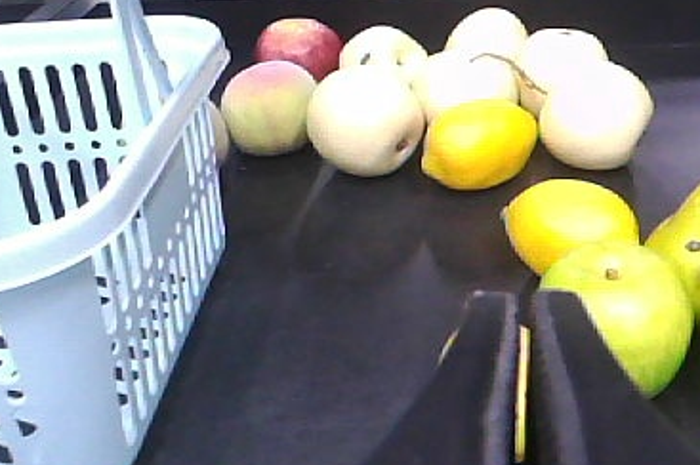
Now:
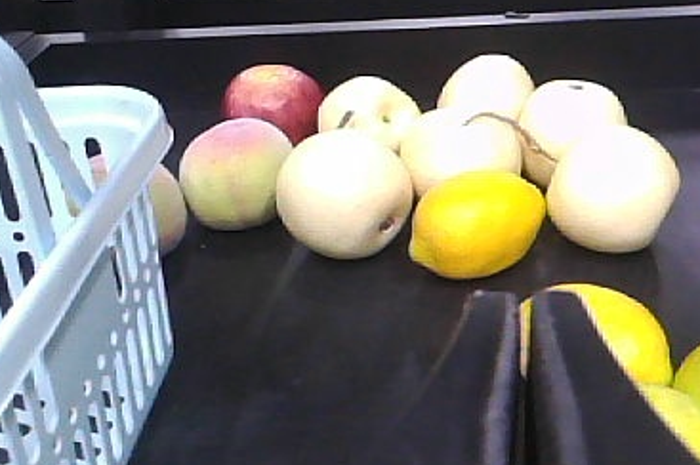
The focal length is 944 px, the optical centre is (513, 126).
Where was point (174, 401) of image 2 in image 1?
[228, 279]
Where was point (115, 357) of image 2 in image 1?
[187, 228]
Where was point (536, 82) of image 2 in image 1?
[530, 31]
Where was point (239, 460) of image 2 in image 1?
[285, 319]
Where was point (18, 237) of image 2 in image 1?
[95, 145]
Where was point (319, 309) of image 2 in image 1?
[345, 214]
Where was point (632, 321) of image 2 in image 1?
[607, 204]
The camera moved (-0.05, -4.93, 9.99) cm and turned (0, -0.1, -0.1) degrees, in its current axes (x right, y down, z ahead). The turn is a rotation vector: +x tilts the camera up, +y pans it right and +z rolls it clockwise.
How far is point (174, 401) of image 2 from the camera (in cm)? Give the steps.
In image 1: (228, 279)
Lens distortion: small
Without the rotation = (228, 279) rotated by (0, 0.1, 0.1) degrees = (230, 278)
Parallax in y = 278 - 401 = -123 px
Pixels from centre = 278 - 126 = 152 px
Depth = (focal length * move down - pixels from centre * move ahead) / parallax = (944 * (-4.93) - 152 * 9.99) / (-123) = (-4653.92 - 1518.48) / (-123) = -6172.4 / (-123) = 50.2 cm
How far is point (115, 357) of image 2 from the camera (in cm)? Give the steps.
In image 1: (187, 228)
Lens distortion: small
Without the rotation = (187, 228) rotated by (0, 0.1, 0.1) degrees = (189, 227)
Parallax in y = 227 - 357 = -130 px
Pixels from centre = 227 - 126 = 101 px
Depth = (focal length * move down - pixels from centre * move ahead) / parallax = (944 * (-4.93) - 101 * 9.99) / (-130) = (-4653.92 - 1008.99) / (-130) = -5662.91 / (-130) = 43.6 cm
